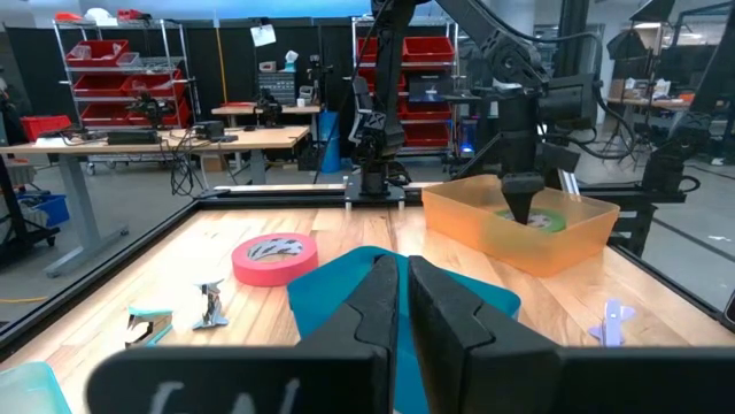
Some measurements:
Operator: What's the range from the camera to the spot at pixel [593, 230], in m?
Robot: The depth of the spot at pixel [593, 230] is 0.508 metres.
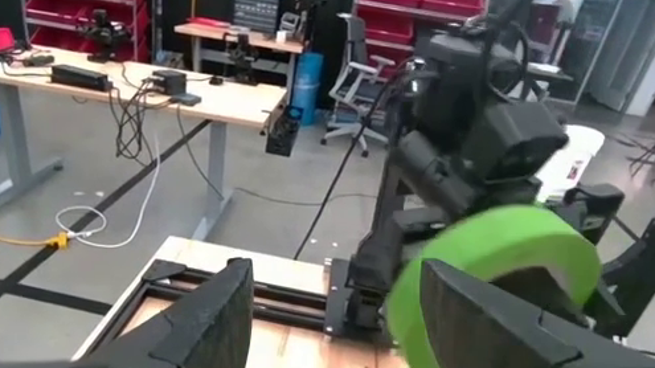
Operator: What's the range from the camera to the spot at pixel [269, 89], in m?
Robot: The depth of the spot at pixel [269, 89] is 2.389 metres.
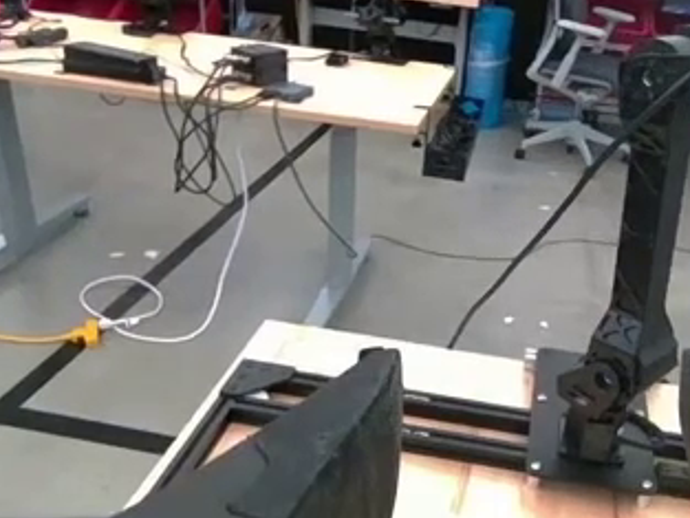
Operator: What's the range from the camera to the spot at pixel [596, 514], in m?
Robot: The depth of the spot at pixel [596, 514] is 0.627 metres.
